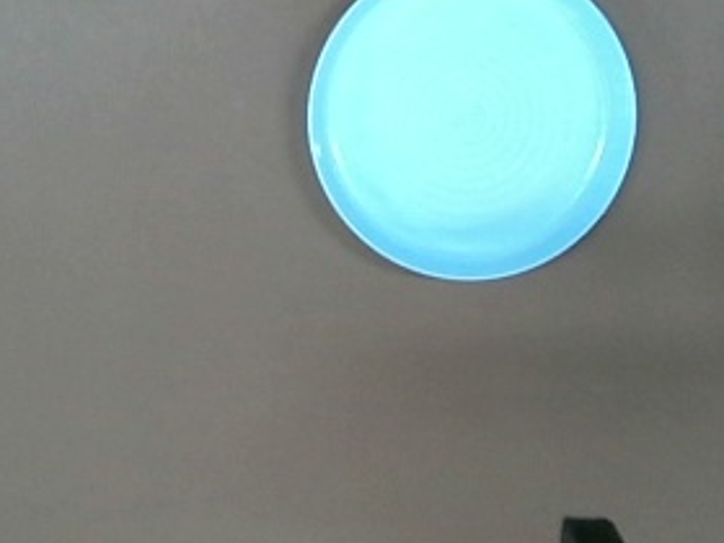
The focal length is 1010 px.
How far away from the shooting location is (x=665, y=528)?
0.633 meters

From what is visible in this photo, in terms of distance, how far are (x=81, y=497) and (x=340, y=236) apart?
22.7cm

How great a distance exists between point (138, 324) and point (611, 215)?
0.290 meters

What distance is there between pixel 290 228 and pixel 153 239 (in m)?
0.082

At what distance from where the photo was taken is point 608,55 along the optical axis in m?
0.566

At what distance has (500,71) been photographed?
576 mm

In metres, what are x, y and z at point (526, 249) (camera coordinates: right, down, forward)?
(0.095, -0.014, 0.588)

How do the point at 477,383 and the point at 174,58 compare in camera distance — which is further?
the point at 477,383

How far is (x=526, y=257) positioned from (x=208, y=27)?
8.99 inches

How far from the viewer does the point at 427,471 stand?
0.623m

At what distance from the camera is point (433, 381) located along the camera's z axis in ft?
2.013

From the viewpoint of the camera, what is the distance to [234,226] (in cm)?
59.4

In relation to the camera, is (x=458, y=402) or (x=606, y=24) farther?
(x=458, y=402)

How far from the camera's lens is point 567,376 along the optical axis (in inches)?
24.20

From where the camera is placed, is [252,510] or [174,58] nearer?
[174,58]

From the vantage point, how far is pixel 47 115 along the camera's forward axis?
1.904 feet

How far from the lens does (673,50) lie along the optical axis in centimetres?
58.2

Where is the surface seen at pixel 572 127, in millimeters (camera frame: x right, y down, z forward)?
(122, -84, 581)

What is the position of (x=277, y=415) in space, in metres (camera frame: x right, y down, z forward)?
(-0.051, 0.086, 0.615)

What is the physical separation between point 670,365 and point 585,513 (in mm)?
104

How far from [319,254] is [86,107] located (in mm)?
163
